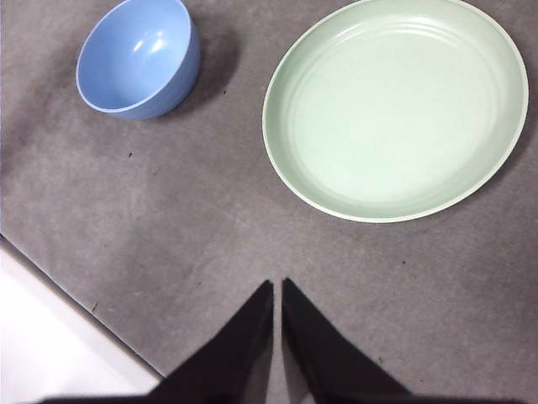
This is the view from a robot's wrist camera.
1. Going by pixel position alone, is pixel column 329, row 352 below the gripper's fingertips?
Yes.
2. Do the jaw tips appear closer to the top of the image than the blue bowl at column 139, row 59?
No.
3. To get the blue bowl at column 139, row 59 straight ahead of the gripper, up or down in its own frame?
You'd move up.
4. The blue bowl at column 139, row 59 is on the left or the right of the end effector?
I'd say left.
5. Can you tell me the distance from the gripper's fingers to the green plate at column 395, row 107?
24.6 centimetres away.
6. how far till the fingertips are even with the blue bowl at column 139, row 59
Looks like 35.5 centimetres.
